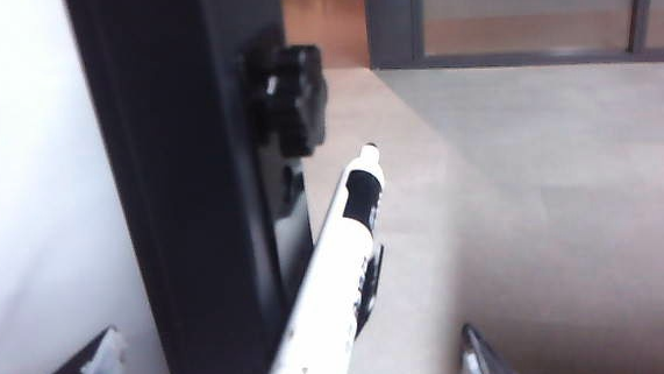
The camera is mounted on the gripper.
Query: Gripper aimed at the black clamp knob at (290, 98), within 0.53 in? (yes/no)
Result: No.
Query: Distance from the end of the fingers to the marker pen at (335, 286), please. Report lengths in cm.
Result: 3.6
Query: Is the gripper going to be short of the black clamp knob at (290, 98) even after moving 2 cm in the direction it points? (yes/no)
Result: Yes.
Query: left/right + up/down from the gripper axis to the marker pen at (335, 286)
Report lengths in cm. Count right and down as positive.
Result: 0.7, 2.1
